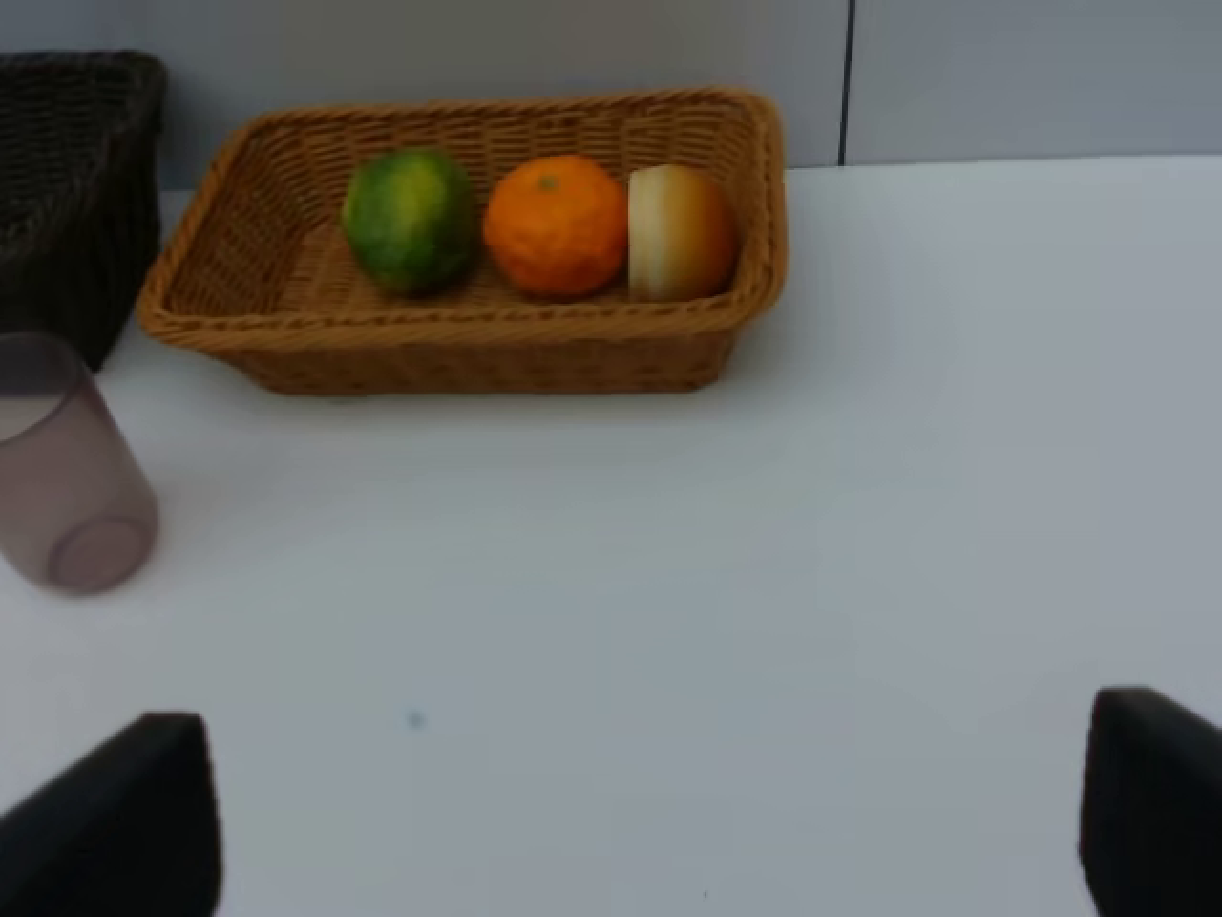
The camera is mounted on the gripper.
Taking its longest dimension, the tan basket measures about 10.3 inches.
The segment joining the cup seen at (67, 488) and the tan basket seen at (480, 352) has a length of 6.3 inches.
